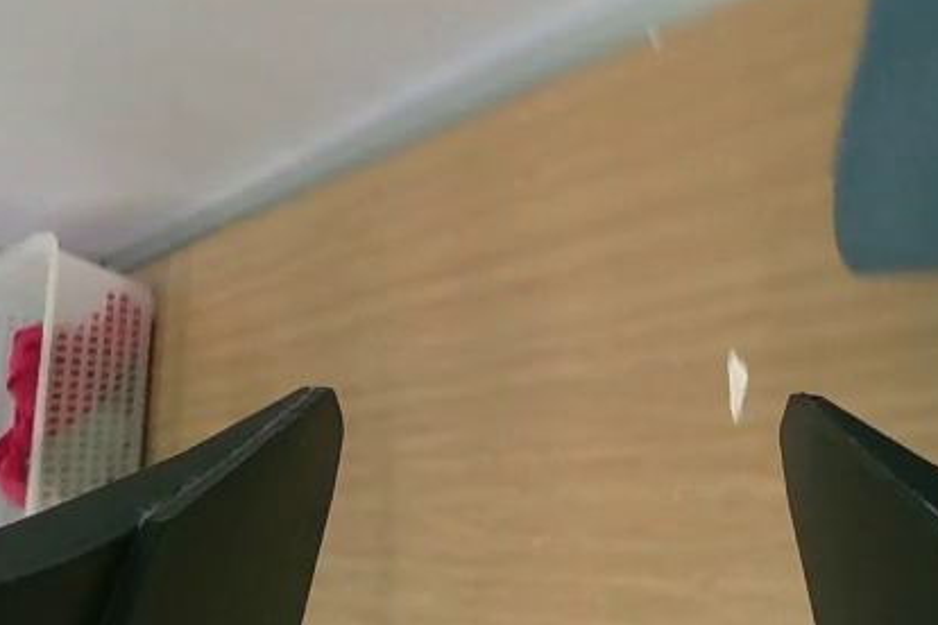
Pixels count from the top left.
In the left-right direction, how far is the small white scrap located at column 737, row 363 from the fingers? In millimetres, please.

Around 78 millimetres right.

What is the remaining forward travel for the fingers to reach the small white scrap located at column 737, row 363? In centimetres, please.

16 centimetres from the fingertips.

